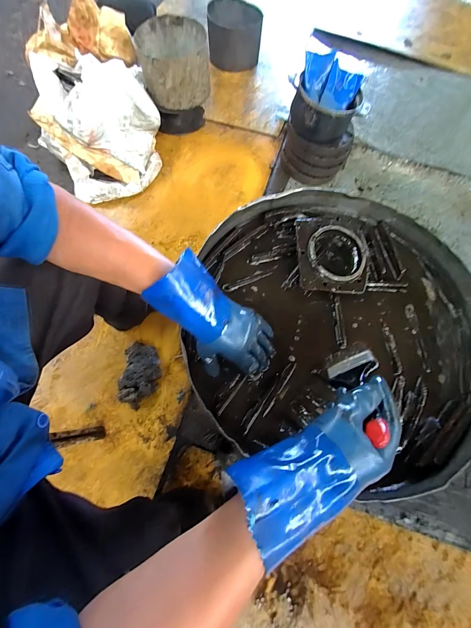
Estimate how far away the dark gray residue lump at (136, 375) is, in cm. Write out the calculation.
Endpoints: (148, 344), (132, 408)
Physical size ≈ 20.4 cm
Size in the image = √((148 - 132)² + (408 - 344)²) = 66 px
Focal length ≈ 270 px
Depth = focal length × physical size / size in the image = 270 × 20.4 / 66 = 83.5 cm
